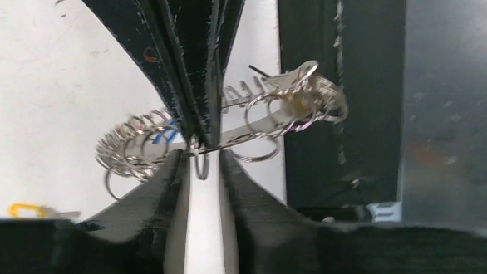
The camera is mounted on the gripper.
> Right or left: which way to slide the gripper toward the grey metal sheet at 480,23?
right
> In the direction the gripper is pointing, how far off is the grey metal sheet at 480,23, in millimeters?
about 218 mm
